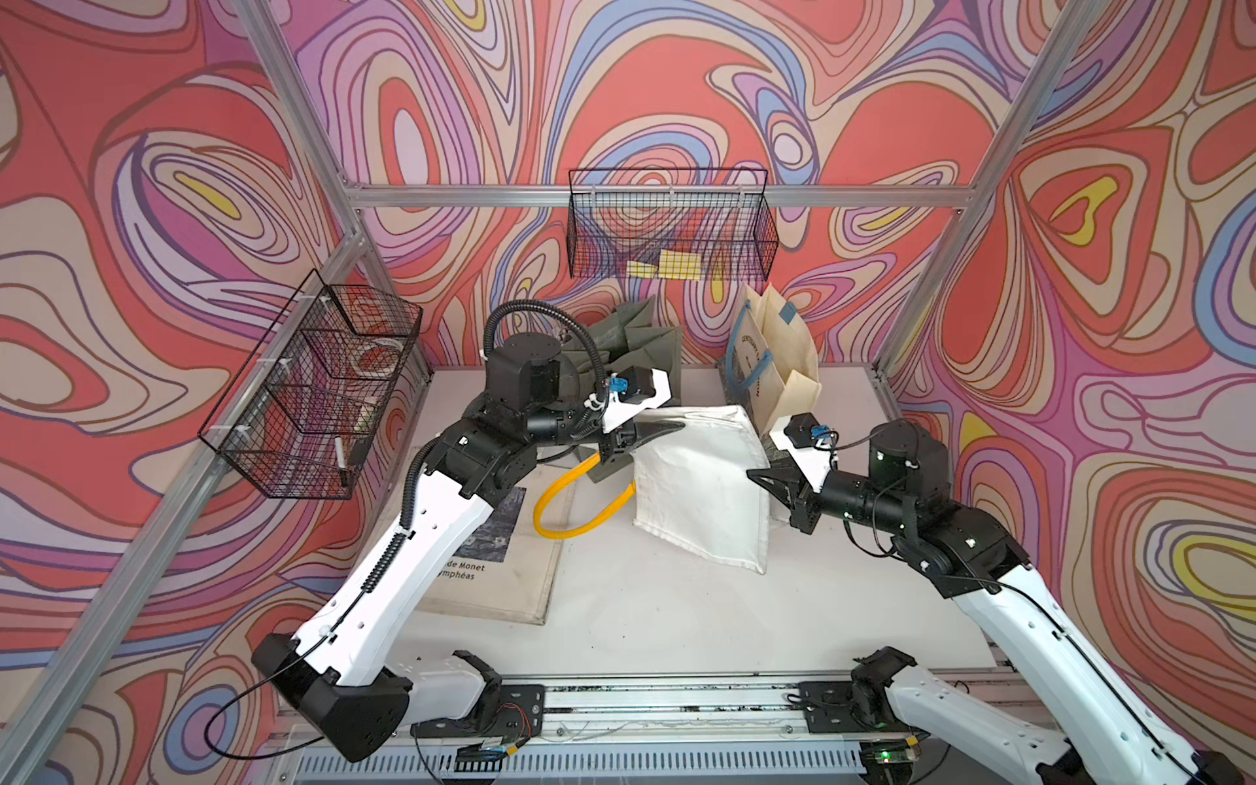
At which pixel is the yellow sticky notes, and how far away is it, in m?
(669, 261), 0.927 m
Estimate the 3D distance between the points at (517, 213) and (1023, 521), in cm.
108.7
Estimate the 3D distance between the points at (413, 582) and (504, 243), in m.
0.784
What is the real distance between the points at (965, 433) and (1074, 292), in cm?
33.1
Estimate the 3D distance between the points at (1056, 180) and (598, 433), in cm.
84.4
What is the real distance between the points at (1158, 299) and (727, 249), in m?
0.665
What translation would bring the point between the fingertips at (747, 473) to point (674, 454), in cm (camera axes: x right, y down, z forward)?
-9.5, -2.1, 5.6
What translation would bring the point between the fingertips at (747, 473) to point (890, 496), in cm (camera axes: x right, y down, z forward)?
11.4, 0.6, -15.1
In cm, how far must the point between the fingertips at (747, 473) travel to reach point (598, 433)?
23.8
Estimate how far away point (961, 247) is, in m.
0.975
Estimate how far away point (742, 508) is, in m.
0.684
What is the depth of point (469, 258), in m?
1.036
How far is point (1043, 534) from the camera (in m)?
0.781
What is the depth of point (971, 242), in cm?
95.0
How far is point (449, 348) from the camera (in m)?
1.222
